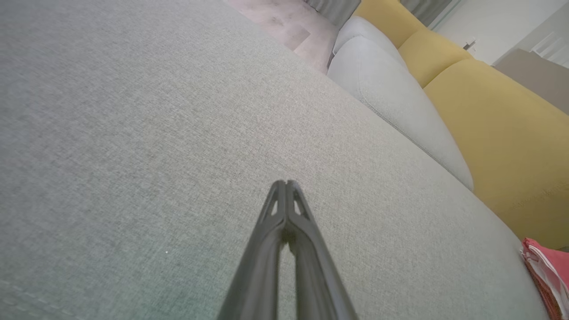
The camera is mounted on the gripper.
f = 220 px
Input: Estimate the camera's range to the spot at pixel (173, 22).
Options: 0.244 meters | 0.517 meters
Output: 0.244 meters
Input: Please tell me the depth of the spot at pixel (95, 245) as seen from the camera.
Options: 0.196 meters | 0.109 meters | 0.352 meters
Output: 0.109 meters
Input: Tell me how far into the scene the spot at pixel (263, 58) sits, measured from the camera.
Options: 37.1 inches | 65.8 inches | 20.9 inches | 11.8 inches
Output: 11.8 inches
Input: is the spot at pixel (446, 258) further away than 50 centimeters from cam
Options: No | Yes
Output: No
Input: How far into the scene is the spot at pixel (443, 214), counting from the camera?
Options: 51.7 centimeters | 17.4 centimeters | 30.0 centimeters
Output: 30.0 centimeters
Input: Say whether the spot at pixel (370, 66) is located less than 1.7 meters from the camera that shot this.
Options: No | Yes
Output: Yes
